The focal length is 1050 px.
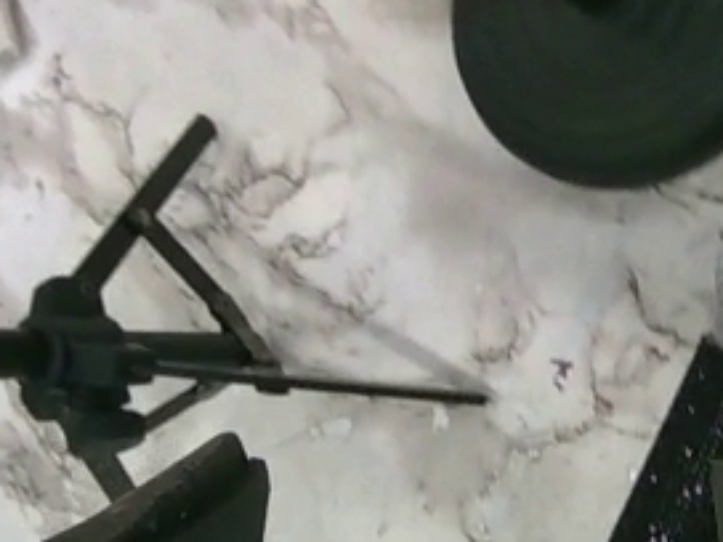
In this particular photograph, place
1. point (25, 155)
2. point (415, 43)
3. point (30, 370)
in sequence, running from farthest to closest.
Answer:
point (25, 155) > point (415, 43) > point (30, 370)

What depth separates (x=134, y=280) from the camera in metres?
0.43

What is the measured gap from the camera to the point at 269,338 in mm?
382

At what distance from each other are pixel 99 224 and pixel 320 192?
0.11 m

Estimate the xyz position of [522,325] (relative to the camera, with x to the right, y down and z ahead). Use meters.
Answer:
(0.050, 0.017, 0.320)

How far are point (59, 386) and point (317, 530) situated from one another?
10.5 cm

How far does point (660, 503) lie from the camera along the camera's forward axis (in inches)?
9.70

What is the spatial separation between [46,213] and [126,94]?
0.213 ft

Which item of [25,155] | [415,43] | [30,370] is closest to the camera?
[30,370]

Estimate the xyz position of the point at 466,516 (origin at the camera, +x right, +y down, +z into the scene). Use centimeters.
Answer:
(3.3, 7.8, 32.7)

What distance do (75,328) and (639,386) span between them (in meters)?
0.16

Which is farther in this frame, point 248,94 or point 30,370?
point 248,94

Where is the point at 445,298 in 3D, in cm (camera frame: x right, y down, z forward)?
(2.8, 0.9, 33.8)

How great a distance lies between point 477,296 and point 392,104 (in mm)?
73

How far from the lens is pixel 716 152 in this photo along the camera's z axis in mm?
282

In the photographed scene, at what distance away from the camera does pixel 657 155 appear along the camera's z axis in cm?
28.6

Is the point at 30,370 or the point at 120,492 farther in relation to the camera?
the point at 120,492

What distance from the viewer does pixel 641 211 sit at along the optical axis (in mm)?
298

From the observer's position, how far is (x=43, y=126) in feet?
1.53

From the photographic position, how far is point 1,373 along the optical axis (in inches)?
11.56

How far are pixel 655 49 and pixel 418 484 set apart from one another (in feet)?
0.51

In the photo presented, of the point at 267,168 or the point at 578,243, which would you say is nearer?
the point at 578,243

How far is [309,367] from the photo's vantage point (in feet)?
1.21
